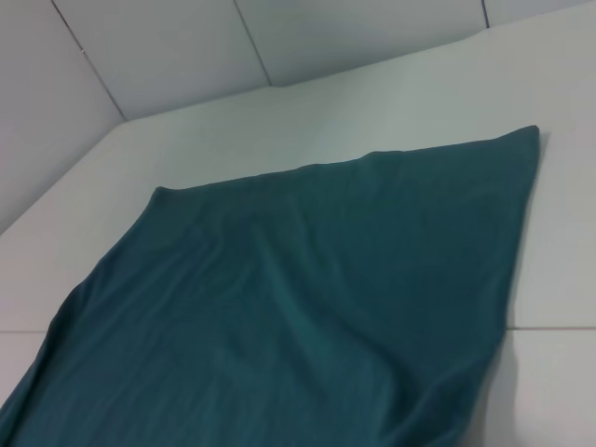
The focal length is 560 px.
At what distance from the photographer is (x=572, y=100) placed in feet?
2.010

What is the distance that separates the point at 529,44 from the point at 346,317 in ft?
1.641

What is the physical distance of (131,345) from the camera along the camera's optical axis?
0.568 meters

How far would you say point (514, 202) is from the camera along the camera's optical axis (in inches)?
20.20

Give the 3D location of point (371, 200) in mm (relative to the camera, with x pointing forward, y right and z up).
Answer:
(606, 72, 28)

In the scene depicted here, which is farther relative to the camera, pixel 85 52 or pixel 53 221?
pixel 85 52

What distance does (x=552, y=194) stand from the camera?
0.506 metres

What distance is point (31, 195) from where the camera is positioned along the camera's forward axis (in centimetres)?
106.6

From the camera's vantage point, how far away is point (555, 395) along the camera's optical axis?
357mm

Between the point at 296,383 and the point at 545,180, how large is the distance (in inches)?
11.56

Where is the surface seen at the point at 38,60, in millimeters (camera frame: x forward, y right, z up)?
(1072, -498, 311)

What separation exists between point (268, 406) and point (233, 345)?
8.8cm

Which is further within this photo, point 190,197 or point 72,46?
point 72,46

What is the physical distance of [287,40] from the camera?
96.3 cm

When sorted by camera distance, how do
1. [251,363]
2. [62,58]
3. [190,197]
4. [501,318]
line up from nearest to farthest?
[501,318], [251,363], [190,197], [62,58]

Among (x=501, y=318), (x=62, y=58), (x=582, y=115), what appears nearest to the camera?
(x=501, y=318)

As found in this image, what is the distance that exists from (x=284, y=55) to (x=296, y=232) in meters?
0.479

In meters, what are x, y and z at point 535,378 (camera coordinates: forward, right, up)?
(0.371, 0.151, -0.099)

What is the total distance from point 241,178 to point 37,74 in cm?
55.5

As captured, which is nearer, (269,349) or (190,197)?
(269,349)

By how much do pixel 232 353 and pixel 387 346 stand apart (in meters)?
0.146

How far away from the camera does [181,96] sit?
1134 millimetres

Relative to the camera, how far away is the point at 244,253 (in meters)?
0.622
